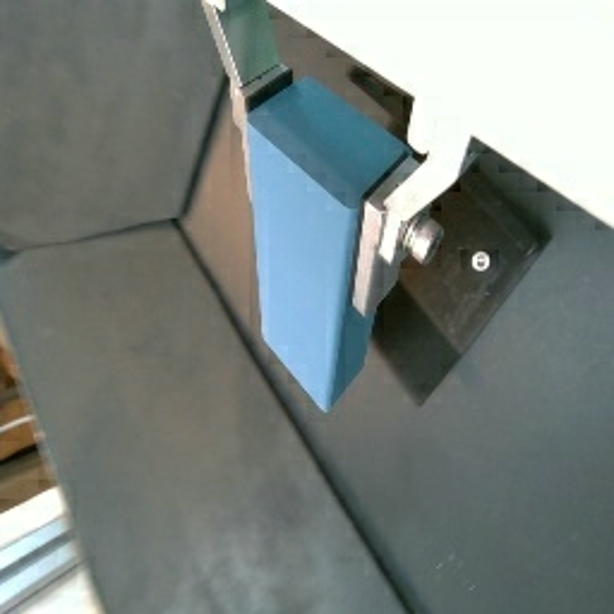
Let me know the depth of the spot at pixel (217, 262). Measure in centimeters. Leave out the unit.
40.9

Let me know the depth of the spot at pixel (346, 581). Measure in centimeters. Leave out the unit.
30.9

Let me know the depth of the spot at pixel (157, 567). Measure in centimeters. Leave out the unit.
32.6

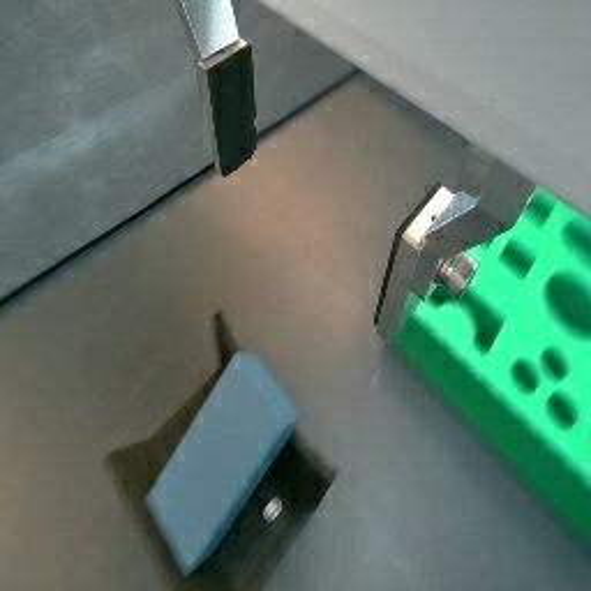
Let me know the depth of the spot at pixel (141, 301). Measure in centimeters. Leave out the unit.
34.8

Let me know the depth of the spot at pixel (527, 439). Measure in centimeters. Leave out the unit.
28.6

Let me know the depth of the spot at pixel (268, 458). Measure in centimeters. Leave out the unit.
22.5

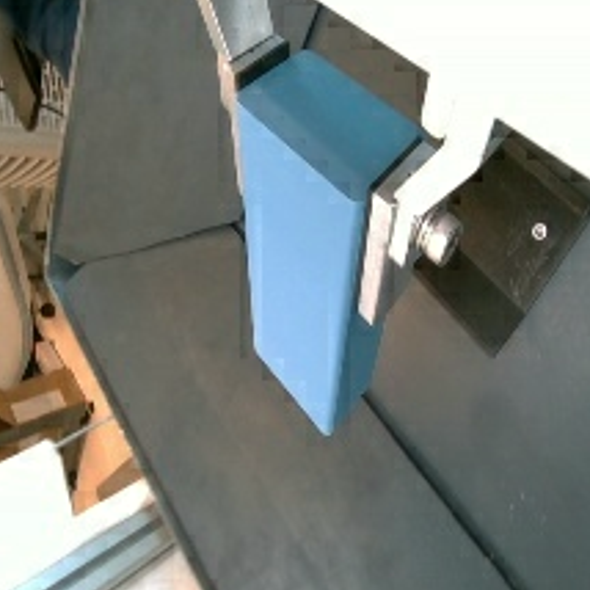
Let me know the depth of the spot at pixel (566, 453). Measure in centimeters. Leave out the unit.
33.7

Let me know the depth of the spot at pixel (538, 343). Measure in centimeters. Leave out the unit.
34.2

Let me know the depth of the spot at pixel (583, 541). Measure in centimeters. Leave out the unit.
33.4

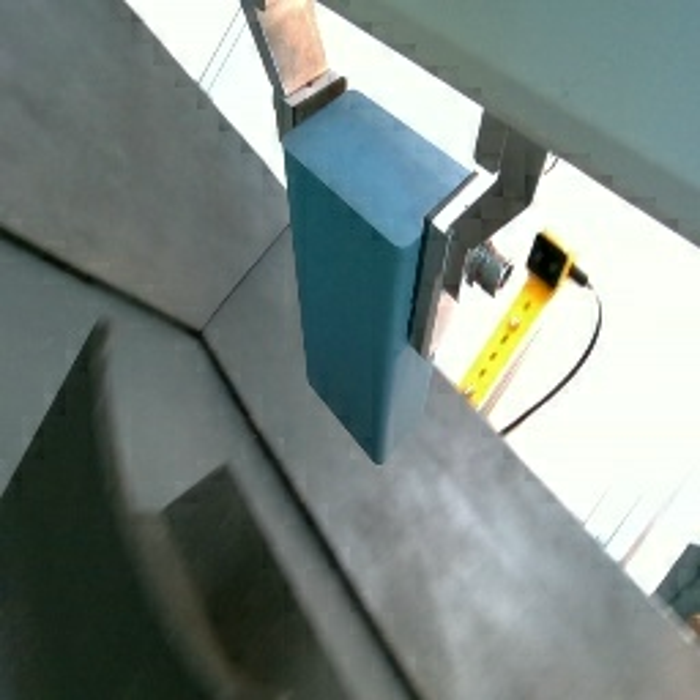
Let me know the depth of the spot at pixel (86, 310). Measure in centimeters. Leave out the unit.
32.8

Let me know the depth of the spot at pixel (39, 291). Measure in centimeters. Leave out the unit.
29.7

Let me know the depth of the spot at pixel (474, 501). Measure in centimeters. Leave out the unit.
37.7

